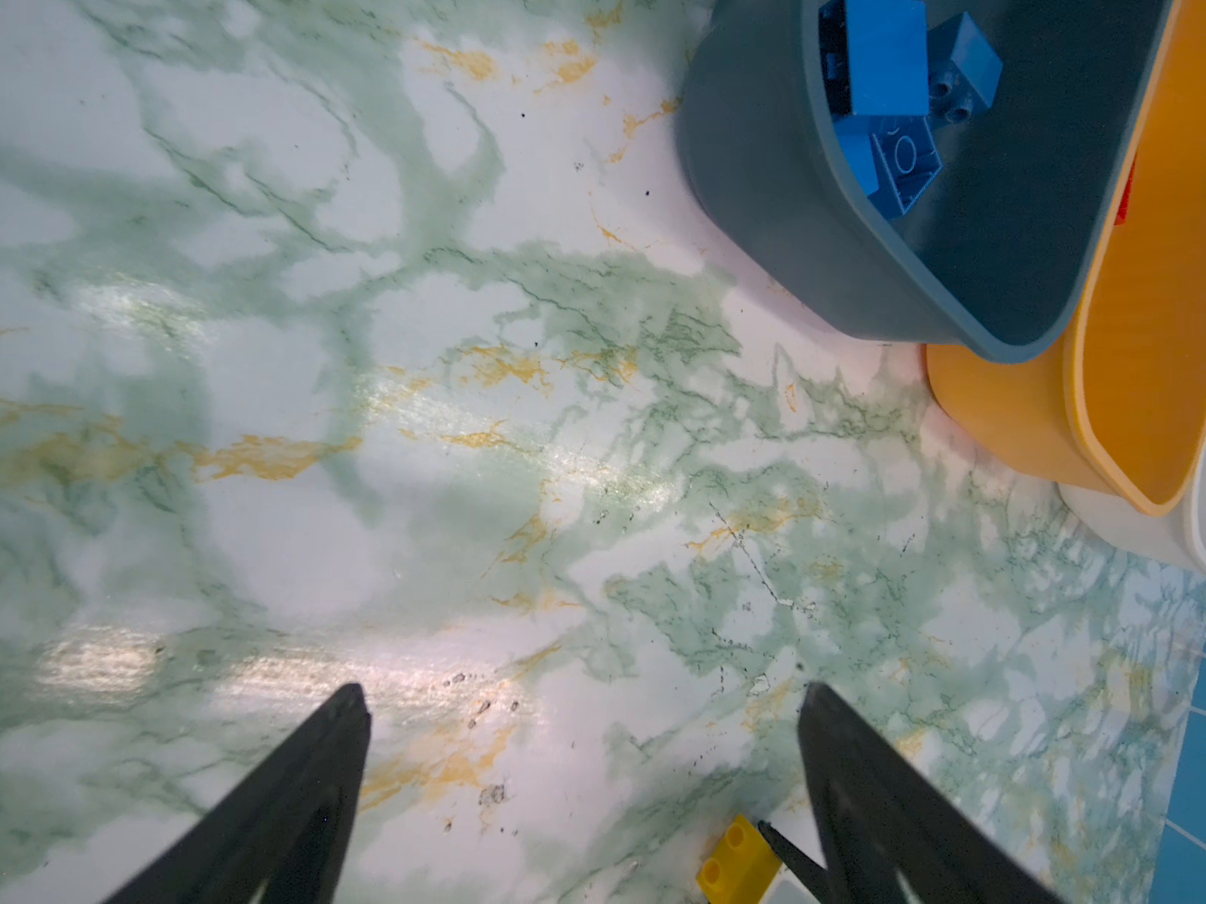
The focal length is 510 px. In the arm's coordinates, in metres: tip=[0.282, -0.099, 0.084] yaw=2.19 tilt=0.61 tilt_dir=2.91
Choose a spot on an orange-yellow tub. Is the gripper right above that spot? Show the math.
Orange-yellow tub: at (1155, 365)
Where the gripper would land: (464, 574)
Error right in the picture ≈ 0.379 m
Error up in the picture ≈ 0.063 m
Picture right, in the arm's axes = (cos(yaw), sin(yaw)) = (cos(2.19), sin(2.19)) = (-0.580, 0.814)
Picture up, in the arm's axes = (-sin(yaw), cos(yaw)) = (-0.814, -0.580)
Move = error right × picture right + error up × picture up = 0.379 × (-0.580, 0.814) + 0.063 × (-0.814, -0.580) = (-0.271, 0.272) m
New position = tip + move = (0.282, -0.099) + (-0.271, 0.272) = (0.011, 0.173) m
Distance to move = √((-0.271)² + 0.272²) = 0.384 m
Lined up (within 0.02 m)? 0.384 ≥ 0.02, so no
